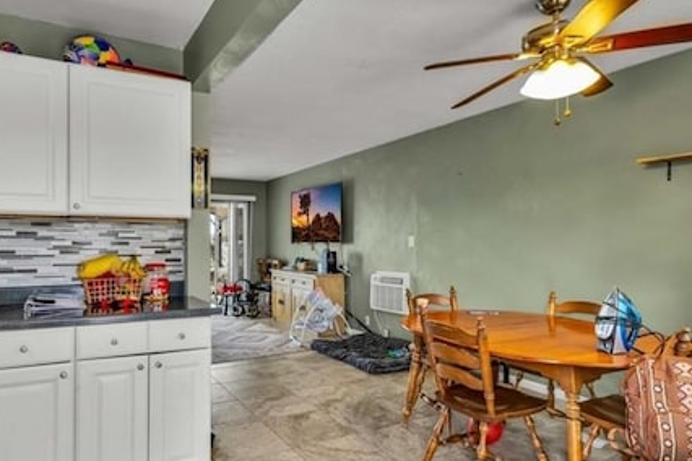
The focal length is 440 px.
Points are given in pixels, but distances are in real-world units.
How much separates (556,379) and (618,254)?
166 centimetres

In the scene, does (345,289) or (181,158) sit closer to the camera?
(181,158)

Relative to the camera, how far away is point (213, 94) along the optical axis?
337cm

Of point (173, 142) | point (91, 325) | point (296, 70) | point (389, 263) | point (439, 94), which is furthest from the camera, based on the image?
point (389, 263)

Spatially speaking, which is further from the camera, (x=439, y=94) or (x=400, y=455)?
(x=439, y=94)

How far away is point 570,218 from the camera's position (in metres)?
3.53

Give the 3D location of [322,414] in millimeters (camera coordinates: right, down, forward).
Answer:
(-175, 1264, 2942)

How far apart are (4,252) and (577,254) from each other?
3.72 metres

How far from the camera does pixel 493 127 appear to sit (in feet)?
13.4

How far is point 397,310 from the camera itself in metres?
5.03

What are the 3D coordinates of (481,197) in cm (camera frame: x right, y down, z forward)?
(120, -29, 420)

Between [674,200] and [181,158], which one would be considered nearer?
[181,158]

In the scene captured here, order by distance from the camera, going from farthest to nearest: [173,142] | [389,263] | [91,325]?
1. [389,263]
2. [173,142]
3. [91,325]

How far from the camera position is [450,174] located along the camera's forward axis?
4490mm

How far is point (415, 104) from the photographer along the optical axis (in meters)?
3.81

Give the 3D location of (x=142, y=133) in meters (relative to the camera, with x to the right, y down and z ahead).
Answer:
(-1.04, -0.49, 2.13)

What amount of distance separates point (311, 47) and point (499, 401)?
215 centimetres

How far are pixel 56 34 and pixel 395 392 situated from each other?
3.29m

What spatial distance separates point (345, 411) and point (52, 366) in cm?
196

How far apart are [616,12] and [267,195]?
21.5ft

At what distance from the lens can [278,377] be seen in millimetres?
3707

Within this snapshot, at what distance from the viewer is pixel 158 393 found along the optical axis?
6.09 feet

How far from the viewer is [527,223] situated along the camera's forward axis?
382 centimetres
